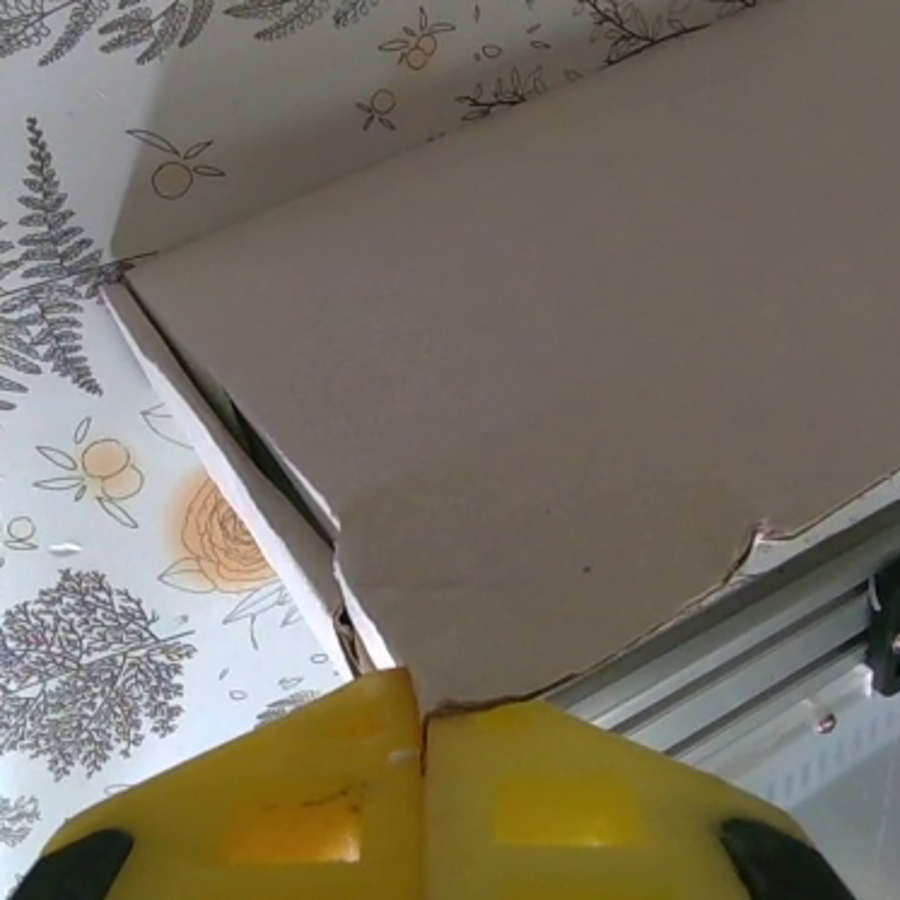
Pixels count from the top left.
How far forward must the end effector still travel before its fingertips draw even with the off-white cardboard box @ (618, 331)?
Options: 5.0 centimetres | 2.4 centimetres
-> 5.0 centimetres
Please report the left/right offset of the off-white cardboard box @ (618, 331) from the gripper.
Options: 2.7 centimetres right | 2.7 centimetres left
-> 2.7 centimetres right
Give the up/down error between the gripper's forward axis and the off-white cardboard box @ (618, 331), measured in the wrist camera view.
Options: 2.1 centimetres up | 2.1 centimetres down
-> 2.1 centimetres up
